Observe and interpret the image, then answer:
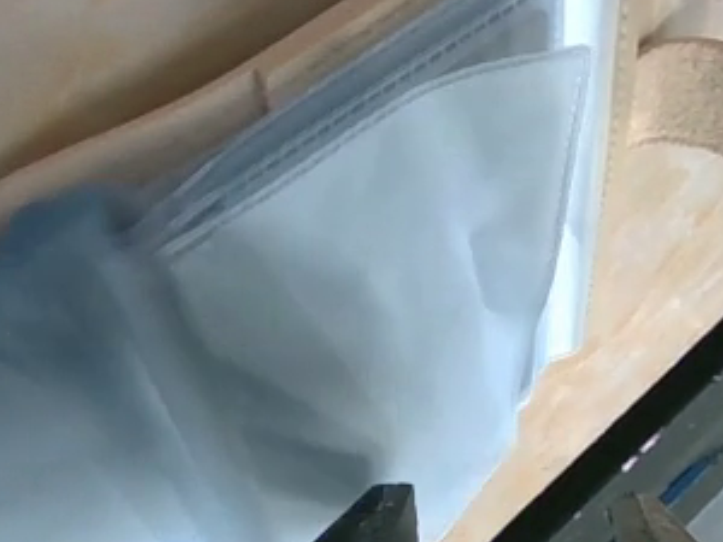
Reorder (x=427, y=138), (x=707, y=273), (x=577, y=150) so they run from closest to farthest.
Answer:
(x=427, y=138) < (x=577, y=150) < (x=707, y=273)

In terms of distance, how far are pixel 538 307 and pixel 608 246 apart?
40 mm

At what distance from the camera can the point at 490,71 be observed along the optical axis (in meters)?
0.12

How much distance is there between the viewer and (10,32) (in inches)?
3.60

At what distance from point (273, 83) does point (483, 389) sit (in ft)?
0.25

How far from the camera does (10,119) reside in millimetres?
96

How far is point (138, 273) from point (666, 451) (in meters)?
0.25

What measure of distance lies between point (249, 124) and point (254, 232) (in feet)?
0.04

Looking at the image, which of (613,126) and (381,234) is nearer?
(381,234)

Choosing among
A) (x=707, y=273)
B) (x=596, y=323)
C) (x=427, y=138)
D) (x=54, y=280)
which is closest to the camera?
(x=54, y=280)

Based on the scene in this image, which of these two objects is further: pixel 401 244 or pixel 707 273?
pixel 707 273

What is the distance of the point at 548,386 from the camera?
22.1cm

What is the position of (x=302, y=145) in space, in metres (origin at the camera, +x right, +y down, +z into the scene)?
(-0.006, -0.013, 0.112)

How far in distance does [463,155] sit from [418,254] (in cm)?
1.4

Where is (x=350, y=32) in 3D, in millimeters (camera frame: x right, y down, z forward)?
(-1, -24, 110)

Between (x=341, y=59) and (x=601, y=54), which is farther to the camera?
(x=601, y=54)

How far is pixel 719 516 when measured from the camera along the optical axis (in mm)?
444

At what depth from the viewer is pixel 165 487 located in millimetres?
132

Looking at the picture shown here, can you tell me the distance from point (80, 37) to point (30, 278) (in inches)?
0.87

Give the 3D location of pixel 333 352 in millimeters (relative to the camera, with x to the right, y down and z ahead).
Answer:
(-3, 11, 136)

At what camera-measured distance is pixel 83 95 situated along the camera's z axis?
9.9 centimetres

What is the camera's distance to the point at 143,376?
117 millimetres

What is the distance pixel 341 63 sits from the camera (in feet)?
0.36
